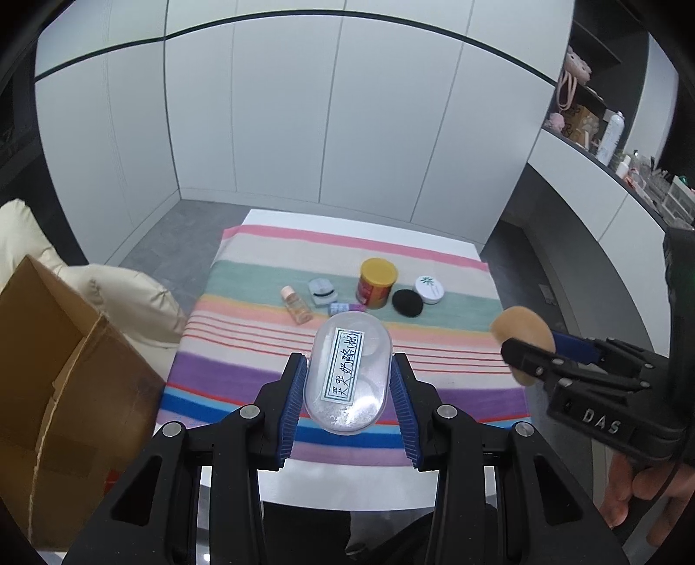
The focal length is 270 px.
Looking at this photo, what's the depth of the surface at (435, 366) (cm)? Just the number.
37.7
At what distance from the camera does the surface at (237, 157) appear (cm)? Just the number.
113.9
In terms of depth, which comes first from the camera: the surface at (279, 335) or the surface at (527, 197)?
surface at (279, 335)
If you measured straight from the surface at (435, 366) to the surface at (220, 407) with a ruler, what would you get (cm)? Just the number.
31.0
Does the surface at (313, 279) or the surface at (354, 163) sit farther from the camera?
surface at (354, 163)
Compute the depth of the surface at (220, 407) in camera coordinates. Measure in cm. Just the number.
29.2
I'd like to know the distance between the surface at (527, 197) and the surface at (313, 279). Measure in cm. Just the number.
185.9
